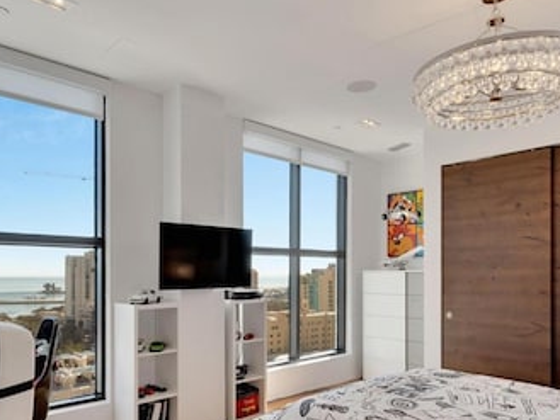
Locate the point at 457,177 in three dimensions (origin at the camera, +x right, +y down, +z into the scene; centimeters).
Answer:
(164, -28, 423)

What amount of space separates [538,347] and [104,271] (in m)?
3.57

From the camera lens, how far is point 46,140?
351cm

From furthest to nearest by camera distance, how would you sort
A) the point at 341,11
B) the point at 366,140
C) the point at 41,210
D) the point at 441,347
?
the point at 366,140
the point at 441,347
the point at 41,210
the point at 341,11

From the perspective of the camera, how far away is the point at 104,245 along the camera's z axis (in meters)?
3.61

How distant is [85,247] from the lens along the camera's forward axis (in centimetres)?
358

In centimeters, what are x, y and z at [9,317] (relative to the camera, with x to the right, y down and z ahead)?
(-193, 77, 310)

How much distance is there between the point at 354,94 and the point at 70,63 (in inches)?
89.0

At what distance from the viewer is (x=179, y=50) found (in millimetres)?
3170

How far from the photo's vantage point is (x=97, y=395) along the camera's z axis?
11.5ft

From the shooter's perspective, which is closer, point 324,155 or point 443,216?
point 443,216

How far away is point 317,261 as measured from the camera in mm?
5461

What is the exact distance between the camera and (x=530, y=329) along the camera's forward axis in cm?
363

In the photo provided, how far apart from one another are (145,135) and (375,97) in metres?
2.01

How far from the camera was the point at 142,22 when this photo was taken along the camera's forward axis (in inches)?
111

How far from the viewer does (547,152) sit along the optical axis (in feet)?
12.2

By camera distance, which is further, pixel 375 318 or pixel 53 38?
pixel 375 318

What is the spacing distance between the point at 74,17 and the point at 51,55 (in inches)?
25.6

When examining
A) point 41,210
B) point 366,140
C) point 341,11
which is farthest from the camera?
point 366,140

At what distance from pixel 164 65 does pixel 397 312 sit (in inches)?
143

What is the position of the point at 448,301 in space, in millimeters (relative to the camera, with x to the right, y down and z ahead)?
(1570, 873, 4147)

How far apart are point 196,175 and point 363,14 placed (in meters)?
1.89

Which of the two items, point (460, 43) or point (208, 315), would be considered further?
point (208, 315)
